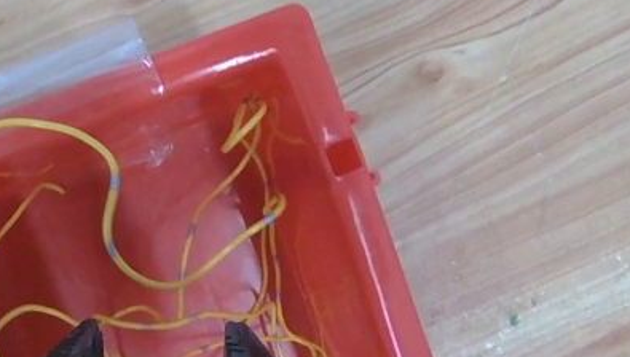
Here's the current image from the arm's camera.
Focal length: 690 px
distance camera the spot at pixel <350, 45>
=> Approximately 237 mm.
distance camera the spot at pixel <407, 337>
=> Approximately 158 mm.
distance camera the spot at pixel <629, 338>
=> Approximately 257 mm.
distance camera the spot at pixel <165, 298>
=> Approximately 218 mm.
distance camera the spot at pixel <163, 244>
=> Approximately 218 mm.
